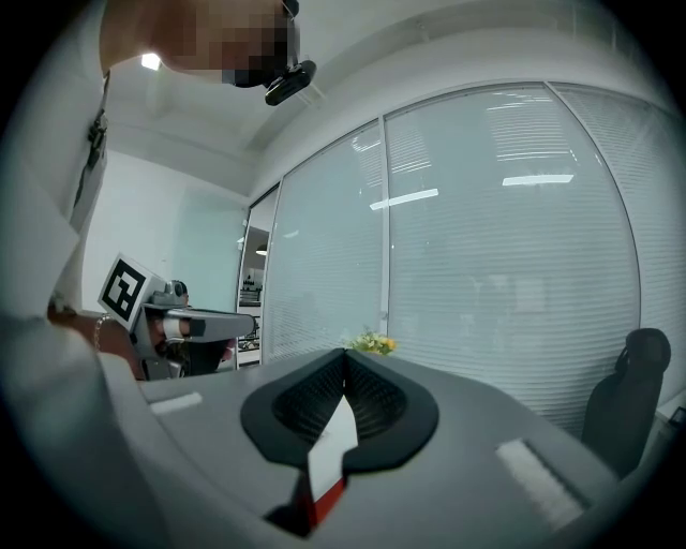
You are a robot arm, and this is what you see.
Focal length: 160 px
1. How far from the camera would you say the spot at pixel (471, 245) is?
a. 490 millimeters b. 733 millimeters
a
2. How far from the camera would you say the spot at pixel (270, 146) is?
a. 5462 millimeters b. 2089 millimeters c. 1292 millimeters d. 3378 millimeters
b
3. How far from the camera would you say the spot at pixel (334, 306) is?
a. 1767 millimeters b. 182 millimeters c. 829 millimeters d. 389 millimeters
c
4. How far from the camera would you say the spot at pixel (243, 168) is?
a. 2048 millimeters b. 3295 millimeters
a
